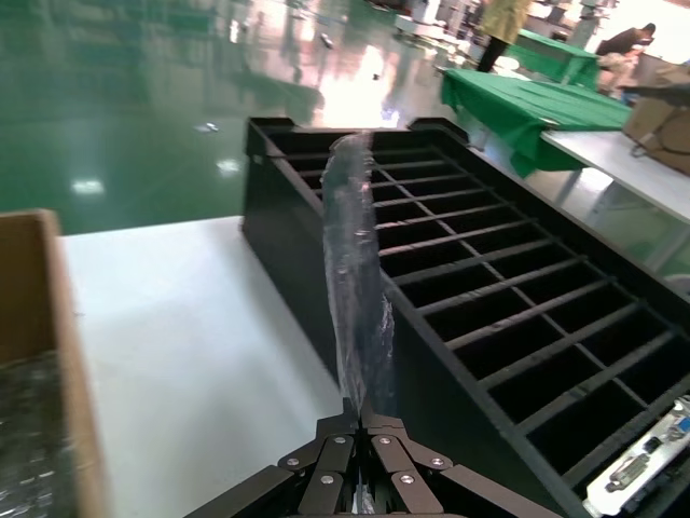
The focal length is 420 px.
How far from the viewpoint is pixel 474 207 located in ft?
1.85

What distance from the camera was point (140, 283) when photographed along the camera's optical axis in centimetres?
46.8

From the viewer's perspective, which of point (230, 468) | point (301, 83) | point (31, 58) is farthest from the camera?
point (301, 83)

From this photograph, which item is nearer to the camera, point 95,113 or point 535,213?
point 535,213

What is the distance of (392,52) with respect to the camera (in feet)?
16.38

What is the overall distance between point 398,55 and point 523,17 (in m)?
1.55

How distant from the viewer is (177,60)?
3461 mm

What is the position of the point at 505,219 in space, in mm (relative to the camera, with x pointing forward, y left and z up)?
(551, -213, 49)

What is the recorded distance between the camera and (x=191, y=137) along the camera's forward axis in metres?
2.58

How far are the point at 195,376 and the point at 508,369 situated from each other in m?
0.28

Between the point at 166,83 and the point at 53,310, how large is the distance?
10.540ft

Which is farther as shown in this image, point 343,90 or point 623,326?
point 343,90

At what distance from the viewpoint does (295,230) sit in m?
0.44

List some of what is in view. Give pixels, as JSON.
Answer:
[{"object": "bag", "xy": [357, 280]}]

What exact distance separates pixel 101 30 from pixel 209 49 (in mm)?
870

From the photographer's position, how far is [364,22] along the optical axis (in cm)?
592.4

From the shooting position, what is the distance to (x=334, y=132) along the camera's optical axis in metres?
0.55

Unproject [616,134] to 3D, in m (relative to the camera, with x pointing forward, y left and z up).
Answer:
(1.637, -1.071, 0.478)
